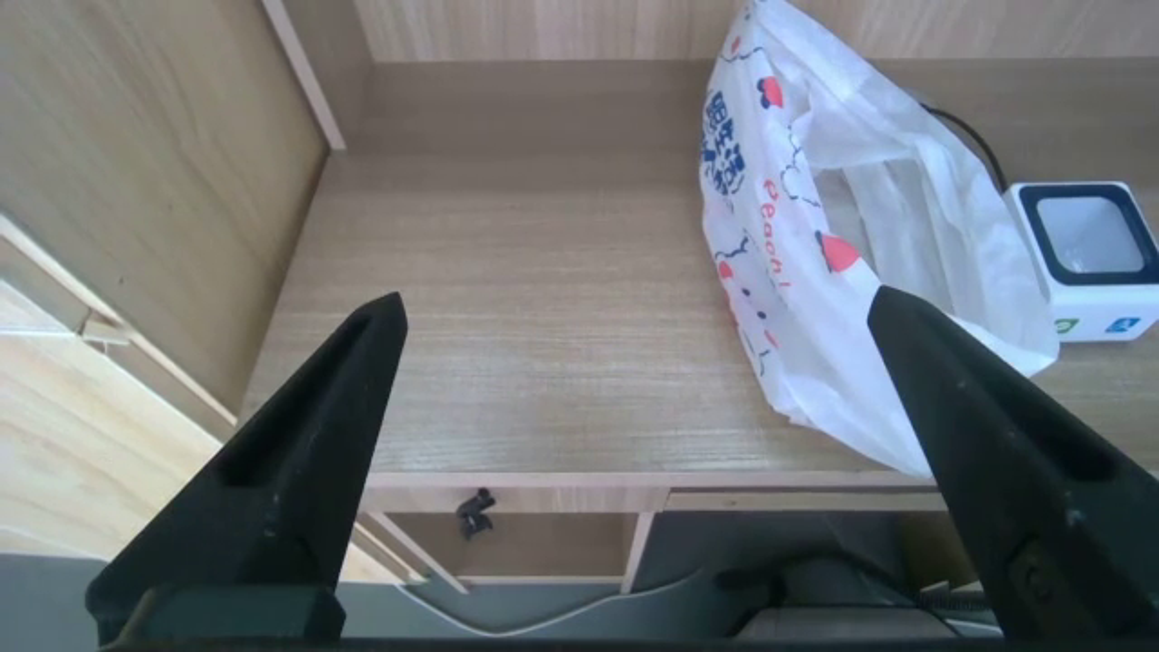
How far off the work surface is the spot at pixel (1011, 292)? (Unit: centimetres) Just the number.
7.1

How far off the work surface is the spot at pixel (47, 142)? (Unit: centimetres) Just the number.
18.3

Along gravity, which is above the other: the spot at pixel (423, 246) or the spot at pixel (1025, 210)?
spot at pixel (1025, 210)

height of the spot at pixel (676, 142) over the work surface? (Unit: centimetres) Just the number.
0.0

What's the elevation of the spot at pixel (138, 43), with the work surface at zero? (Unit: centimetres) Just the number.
18.2

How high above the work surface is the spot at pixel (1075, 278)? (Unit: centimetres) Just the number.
5.5

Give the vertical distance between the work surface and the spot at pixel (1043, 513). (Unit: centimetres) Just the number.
30.9

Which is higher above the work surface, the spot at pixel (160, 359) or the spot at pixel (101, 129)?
spot at pixel (101, 129)

